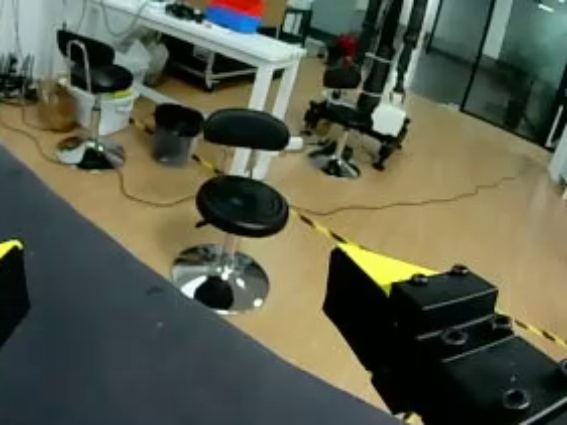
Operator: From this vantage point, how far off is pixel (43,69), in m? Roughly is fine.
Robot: Approx. 2.5 m.
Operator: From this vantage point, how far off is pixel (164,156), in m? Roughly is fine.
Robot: Approx. 2.1 m.
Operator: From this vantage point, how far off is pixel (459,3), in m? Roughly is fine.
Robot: Approx. 4.5 m.
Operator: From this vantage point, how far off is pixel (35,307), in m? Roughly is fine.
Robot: Approx. 0.4 m.
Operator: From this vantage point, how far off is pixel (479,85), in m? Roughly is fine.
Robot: Approx. 4.8 m.
